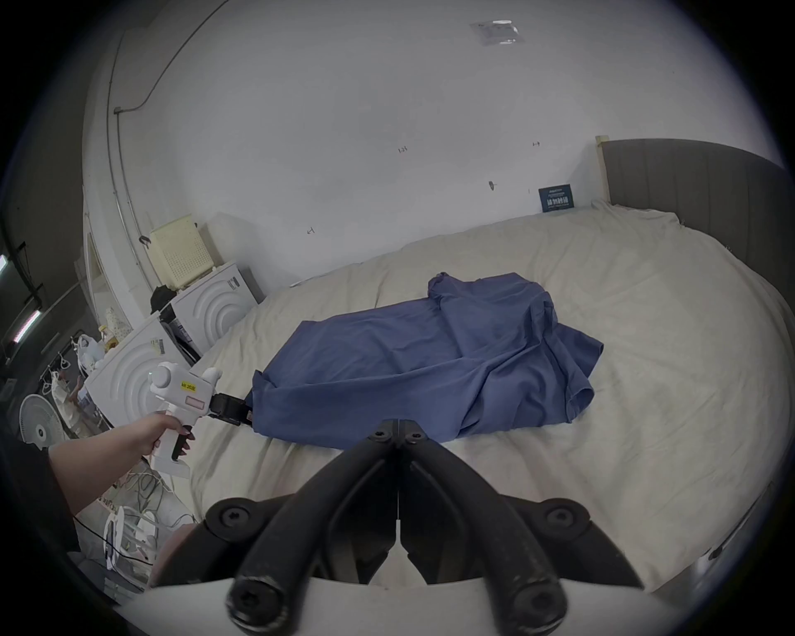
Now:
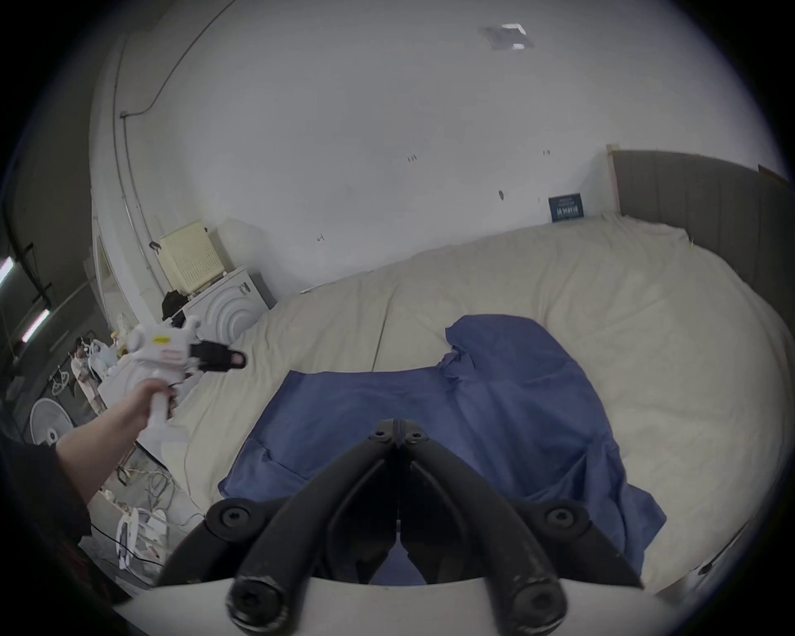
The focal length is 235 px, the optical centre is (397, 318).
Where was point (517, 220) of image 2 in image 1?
[507, 211]
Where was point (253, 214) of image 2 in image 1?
[243, 208]
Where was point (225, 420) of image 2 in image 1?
hidden
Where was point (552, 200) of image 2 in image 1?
[542, 191]
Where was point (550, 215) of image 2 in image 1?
[541, 205]
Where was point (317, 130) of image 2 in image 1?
[309, 123]
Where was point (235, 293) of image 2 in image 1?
[224, 287]
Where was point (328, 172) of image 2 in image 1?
[319, 164]
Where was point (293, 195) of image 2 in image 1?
[283, 188]
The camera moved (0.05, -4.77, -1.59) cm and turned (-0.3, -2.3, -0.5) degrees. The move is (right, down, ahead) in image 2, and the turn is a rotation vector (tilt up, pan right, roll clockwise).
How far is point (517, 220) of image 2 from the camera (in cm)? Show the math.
In image 1: (507, 211)
Lens distortion: too large to triangulate
Depth: about 95.3 cm
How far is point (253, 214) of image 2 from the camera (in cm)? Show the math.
In image 1: (243, 208)
Lens distortion: too large to triangulate
Depth: about 126.6 cm
